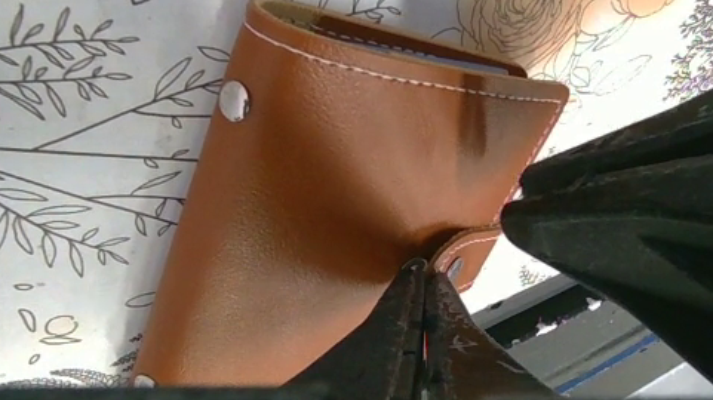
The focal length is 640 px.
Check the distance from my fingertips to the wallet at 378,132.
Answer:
5 cm, roughly.
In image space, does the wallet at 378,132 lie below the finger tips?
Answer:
No.
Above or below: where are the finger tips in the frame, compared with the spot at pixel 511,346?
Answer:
The finger tips appear above the spot at pixel 511,346 in the frame.
